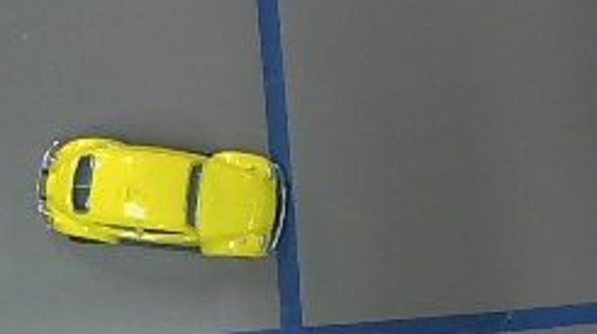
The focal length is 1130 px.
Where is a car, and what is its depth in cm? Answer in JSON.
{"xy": [108, 191], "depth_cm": 49.9}
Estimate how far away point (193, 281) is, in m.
0.53
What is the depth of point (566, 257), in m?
0.53
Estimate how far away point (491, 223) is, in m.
0.53
